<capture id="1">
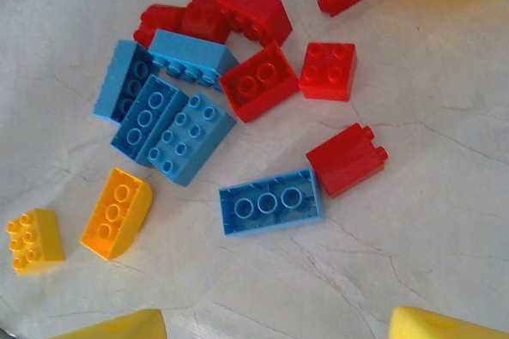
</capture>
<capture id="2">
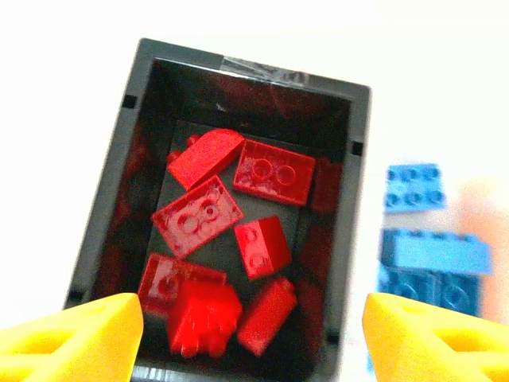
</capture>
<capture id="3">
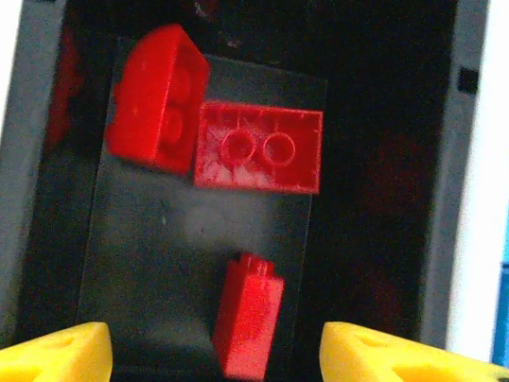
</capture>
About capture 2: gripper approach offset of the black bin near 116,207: 0.060 metres
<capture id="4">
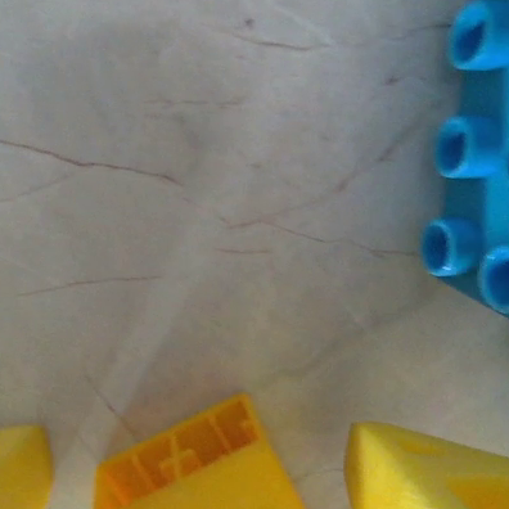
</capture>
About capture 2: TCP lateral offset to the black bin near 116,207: Left: 0.063 metres
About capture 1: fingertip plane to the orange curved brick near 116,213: 0.158 metres
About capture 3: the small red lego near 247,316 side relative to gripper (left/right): Right
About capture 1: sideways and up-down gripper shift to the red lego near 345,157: Right: 0.044 metres, up: 0.003 metres
